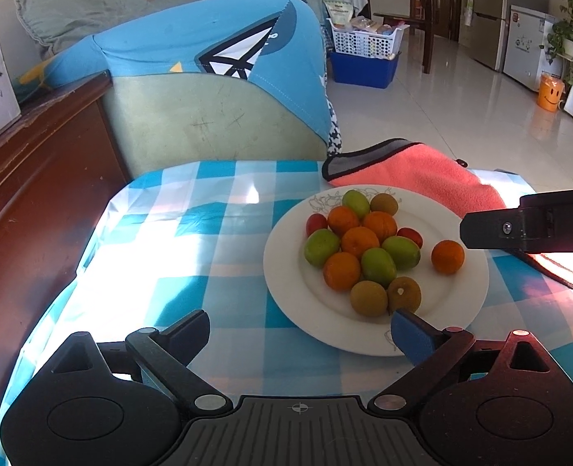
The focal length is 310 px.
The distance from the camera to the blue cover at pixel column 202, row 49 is 32.3 centimeters.
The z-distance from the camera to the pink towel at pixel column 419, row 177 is 34.0 centimeters.
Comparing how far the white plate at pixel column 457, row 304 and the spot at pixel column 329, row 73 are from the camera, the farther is the spot at pixel column 329, row 73.
